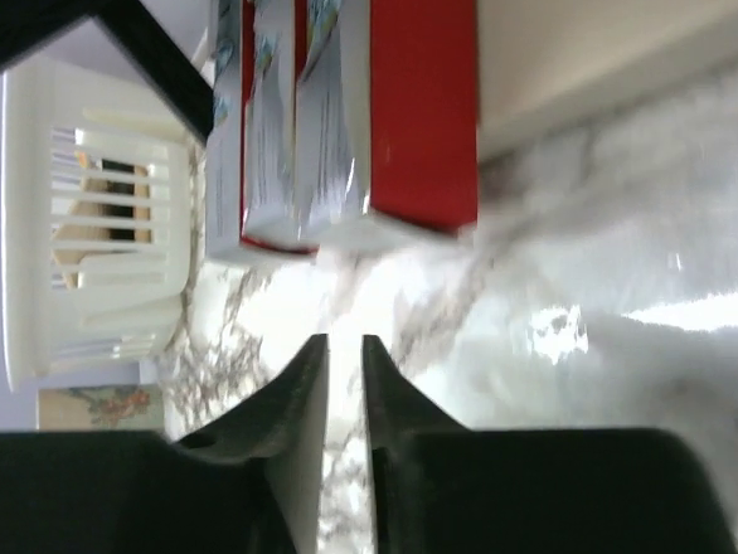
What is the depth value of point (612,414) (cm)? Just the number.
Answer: 14.5
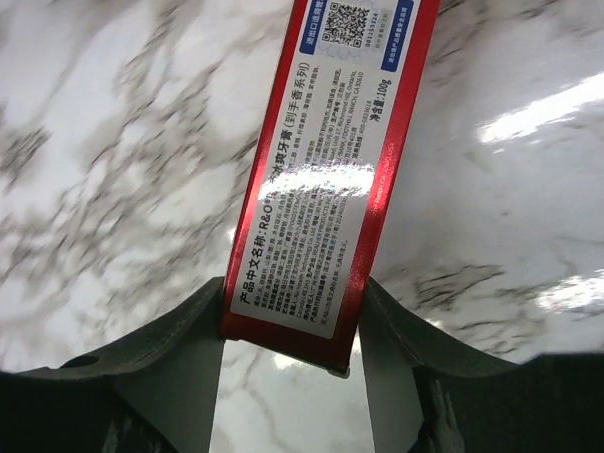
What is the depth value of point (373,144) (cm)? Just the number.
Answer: 12.6
